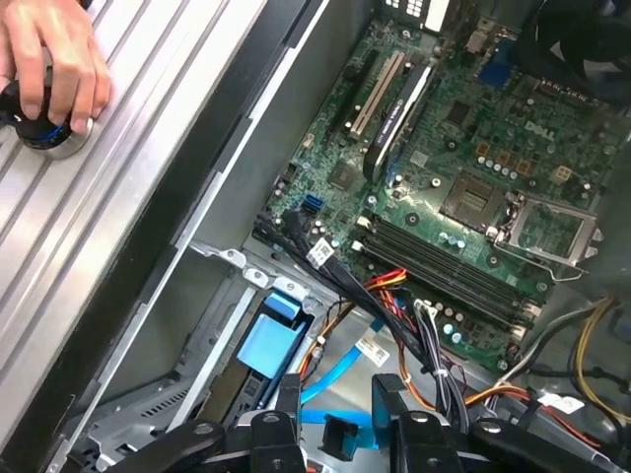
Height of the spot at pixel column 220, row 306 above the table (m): 0.000
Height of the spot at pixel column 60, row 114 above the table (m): 0.041
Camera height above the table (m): 0.351
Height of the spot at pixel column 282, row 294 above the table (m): 0.153
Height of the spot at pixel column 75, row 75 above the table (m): 0.055
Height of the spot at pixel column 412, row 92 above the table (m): 0.081
